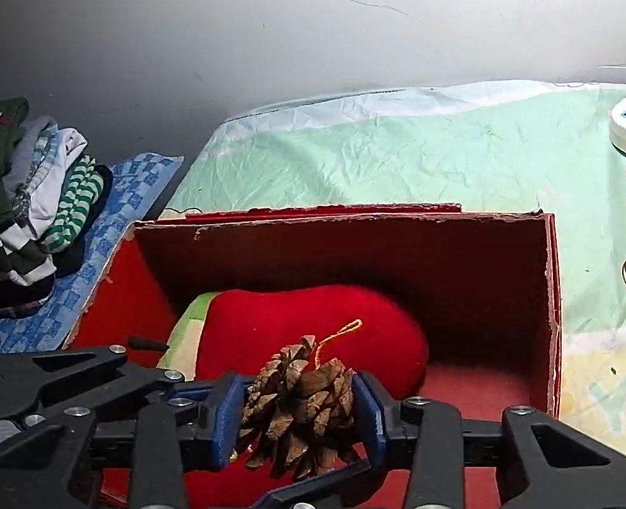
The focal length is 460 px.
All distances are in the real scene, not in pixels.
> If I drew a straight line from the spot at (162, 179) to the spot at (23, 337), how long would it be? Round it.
0.32 m
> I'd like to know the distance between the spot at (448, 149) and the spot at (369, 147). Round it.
0.09 m
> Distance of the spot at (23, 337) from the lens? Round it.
0.54 m
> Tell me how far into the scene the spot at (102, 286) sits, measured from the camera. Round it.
0.32 m
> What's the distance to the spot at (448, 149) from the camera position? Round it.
0.49 m
